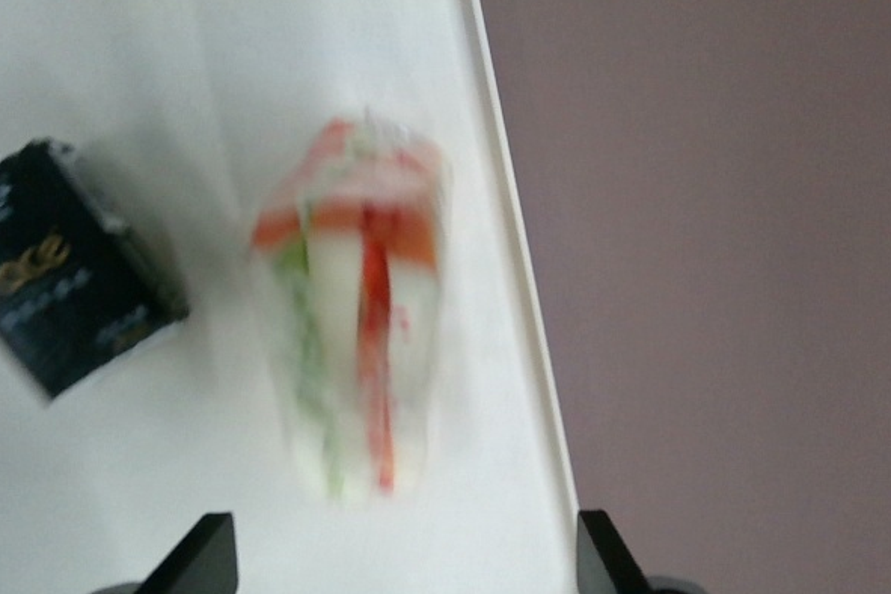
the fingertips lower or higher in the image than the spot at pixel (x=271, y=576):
higher
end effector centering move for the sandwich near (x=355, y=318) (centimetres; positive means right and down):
(-2.3, -4.6)
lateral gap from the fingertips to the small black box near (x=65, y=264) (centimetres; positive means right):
-12.0
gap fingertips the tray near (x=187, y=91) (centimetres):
18.0
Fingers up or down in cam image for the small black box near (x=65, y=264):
up
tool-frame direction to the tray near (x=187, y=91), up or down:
up
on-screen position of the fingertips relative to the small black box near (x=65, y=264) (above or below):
below
